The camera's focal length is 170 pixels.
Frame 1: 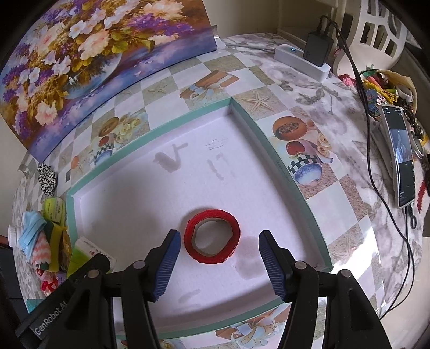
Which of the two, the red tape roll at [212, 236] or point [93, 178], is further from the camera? The more distant is point [93, 178].
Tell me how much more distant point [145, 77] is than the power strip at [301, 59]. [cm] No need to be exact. Roughly 6 cm.
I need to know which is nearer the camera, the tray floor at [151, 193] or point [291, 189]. I'd say point [291, 189].
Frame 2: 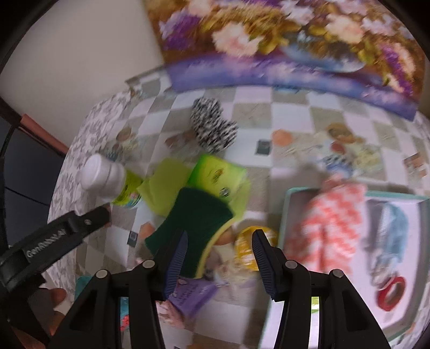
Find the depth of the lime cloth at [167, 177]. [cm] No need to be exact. 25 cm, roughly.
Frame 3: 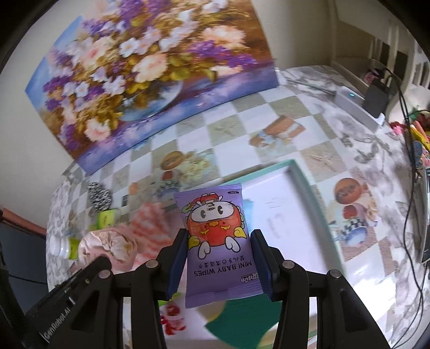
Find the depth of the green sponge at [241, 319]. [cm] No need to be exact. About 14 cm from the camera.
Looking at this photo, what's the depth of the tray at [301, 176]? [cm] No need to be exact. Estimated at 21 cm.
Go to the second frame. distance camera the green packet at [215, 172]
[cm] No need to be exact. Close to 20 cm.
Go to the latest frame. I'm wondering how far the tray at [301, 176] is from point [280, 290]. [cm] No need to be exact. About 19 cm, straight-line.
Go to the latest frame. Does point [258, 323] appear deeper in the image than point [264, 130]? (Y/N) N
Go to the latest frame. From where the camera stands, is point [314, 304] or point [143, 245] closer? The closer one is point [314, 304].
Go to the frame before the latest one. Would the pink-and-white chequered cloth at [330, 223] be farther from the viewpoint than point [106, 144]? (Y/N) N
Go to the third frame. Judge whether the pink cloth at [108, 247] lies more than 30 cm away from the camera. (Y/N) N
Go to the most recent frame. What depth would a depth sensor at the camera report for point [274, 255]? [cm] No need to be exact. It's about 8 cm away.
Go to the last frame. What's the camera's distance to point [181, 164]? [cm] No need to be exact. Looks like 30 cm.
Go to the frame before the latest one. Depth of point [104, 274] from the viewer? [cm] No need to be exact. Roughly 6 cm.
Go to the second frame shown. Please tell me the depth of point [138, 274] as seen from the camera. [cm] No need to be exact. Close to 6 cm.
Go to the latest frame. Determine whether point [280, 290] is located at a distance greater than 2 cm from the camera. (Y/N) Y
